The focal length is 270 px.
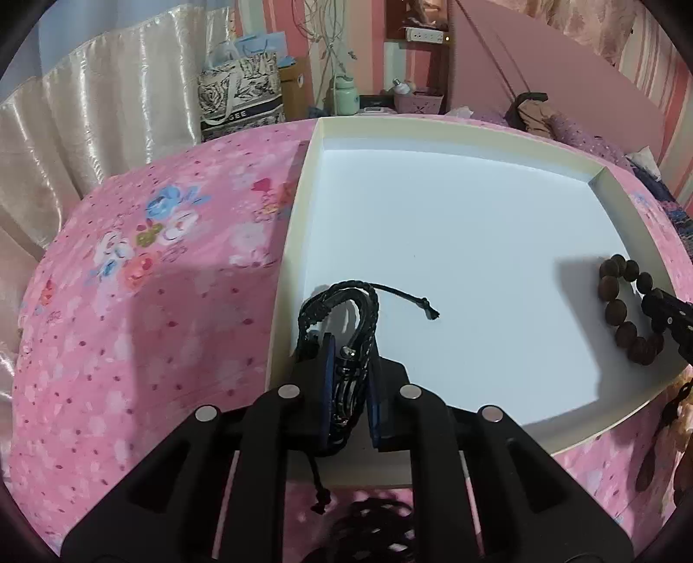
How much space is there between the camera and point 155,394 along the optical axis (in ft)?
0.37

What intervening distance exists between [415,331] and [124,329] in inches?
7.08

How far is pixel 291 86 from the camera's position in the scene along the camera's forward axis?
663 mm

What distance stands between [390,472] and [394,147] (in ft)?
0.75

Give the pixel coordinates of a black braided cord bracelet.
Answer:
(342,299)

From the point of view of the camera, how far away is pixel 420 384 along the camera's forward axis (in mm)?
117

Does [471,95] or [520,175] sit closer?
[520,175]

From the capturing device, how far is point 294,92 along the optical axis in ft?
2.28

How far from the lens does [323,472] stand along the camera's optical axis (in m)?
0.10

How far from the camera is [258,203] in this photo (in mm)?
185

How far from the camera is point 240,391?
0.12 meters

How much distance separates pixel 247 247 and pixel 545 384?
0.649 ft

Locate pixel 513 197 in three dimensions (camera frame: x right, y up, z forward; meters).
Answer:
(0.138, 0.066, 0.184)

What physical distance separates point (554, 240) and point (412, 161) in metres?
0.13

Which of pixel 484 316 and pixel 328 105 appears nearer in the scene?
pixel 484 316

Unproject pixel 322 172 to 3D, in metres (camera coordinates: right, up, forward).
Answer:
(-0.019, 0.082, 0.200)

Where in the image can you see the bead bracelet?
[624, 312]

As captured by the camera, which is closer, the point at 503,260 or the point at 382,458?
the point at 382,458

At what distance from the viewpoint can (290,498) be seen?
8.9 cm

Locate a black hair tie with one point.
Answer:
[373, 529]

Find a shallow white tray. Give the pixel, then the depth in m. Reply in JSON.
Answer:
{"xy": [295, 243], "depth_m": 0.138}
